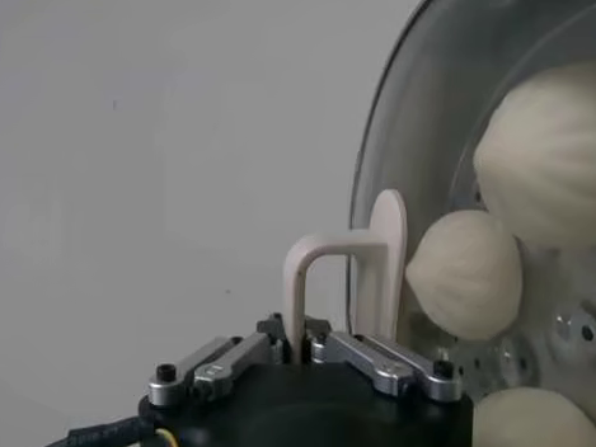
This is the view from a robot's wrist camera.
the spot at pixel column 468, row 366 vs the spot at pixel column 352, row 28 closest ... the spot at pixel column 468, row 366
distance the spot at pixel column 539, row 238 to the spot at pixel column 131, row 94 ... 442 mm
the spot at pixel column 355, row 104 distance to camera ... 510 mm
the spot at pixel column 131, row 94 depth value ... 474 mm
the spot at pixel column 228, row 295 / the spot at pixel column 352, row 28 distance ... 356 mm
